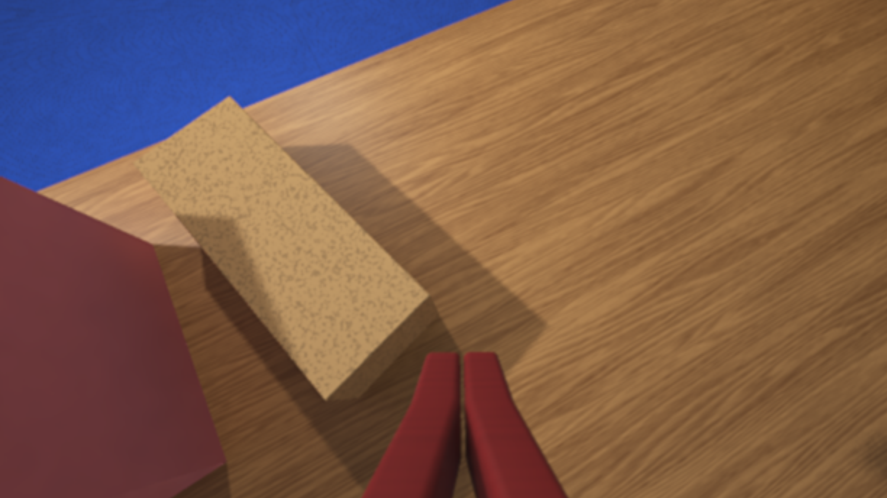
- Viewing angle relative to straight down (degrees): 18°
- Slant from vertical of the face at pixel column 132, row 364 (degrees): 0°
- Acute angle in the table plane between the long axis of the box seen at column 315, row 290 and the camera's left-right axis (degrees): 45°
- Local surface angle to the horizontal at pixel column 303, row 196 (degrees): 0°
